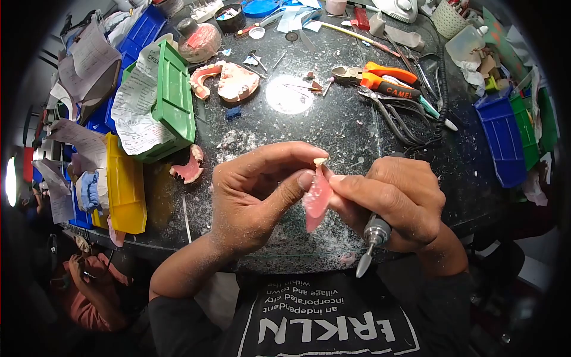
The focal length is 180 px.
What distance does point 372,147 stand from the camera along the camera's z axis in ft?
0.789

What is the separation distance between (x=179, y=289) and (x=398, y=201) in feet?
0.907

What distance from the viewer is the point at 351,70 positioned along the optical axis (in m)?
0.216

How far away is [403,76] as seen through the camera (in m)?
0.211

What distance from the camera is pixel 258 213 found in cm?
13.3

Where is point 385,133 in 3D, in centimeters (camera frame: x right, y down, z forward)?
(15.0, -7.6, 23.8)

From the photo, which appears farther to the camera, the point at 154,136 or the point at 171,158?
the point at 171,158

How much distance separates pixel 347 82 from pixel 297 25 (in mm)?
125

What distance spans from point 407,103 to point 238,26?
1.051 feet

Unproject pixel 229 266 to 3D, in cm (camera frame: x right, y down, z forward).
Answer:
(-8.9, 13.0, 26.0)

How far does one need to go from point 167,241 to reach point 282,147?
0.277 m

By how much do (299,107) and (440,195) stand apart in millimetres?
644

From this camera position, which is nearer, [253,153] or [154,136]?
[253,153]

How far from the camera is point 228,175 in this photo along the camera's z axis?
0.433ft

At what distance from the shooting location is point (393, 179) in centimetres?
10.0

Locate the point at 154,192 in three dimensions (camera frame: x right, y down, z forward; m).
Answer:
(-0.229, 0.013, 0.259)

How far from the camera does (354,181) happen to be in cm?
11.0

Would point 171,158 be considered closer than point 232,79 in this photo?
No

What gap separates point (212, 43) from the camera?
21.1 cm

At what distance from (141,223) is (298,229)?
0.275 meters

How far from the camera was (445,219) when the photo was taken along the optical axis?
236 millimetres
